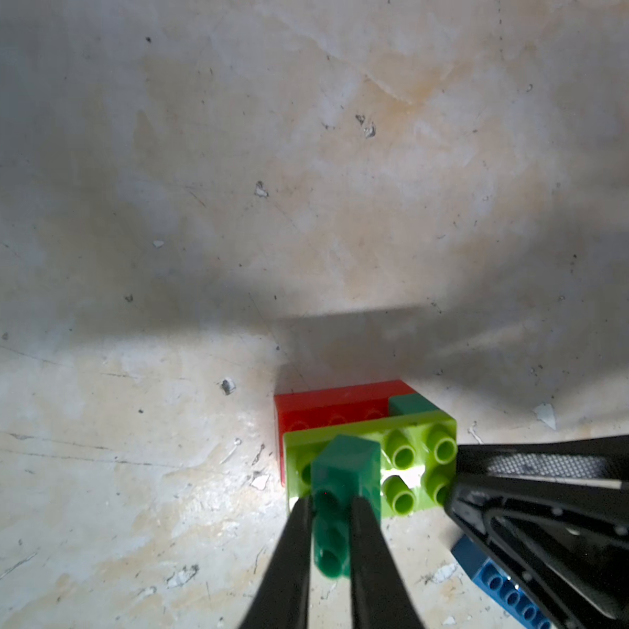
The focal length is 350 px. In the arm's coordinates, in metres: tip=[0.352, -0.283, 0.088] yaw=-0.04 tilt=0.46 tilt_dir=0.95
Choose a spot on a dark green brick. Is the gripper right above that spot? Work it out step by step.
Dark green brick: at (345, 462)
Spot straight below the gripper: (318, 469)
Error right in the picture ≈ 0.002 m
Error up in the picture ≈ 0.013 m
Picture right, in the arm's axes = (cos(yaw), sin(yaw)) = (cos(-0.04), sin(-0.04)) = (0.999, -0.040)
Picture up, in the arm's axes = (-sin(yaw), cos(yaw)) = (0.040, 0.999)
Move = error right * picture right + error up * picture up = 0.002 * (0.999, -0.040) + 0.013 * (0.040, 0.999) = (0.003, 0.013) m
New position = tip + move = (0.352, -0.283) + (0.003, 0.013) = (0.355, -0.270) m
Length of the move = sqrt(0.003^2 + 0.013^2) = 0.013 m
Lined up (within 0.02 m)? 0.013 < 0.02, so yes
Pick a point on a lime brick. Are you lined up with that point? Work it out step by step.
Lime brick: at (415, 456)
Spot straight below the gripper: (318, 469)
Error right in the picture ≈ 0.035 m
Error up in the picture ≈ 0.001 m
Picture right, in the arm's axes = (cos(yaw), sin(yaw)) = (cos(-0.04), sin(-0.04)) = (0.999, -0.040)
Picture up, in the arm's axes = (-sin(yaw), cos(yaw)) = (0.040, 0.999)
Move = error right * picture right + error up * picture up = 0.035 * (0.999, -0.040) + 0.001 * (0.040, 0.999) = (0.035, 0.000) m
New position = tip + move = (0.352, -0.283) + (0.035, 0.000) = (0.387, -0.283) m
Length of the move = sqrt(0.035^2 + 0.000^2) = 0.035 m
Lined up (within 0.02 m)? 0.035 >= 0.02, so no
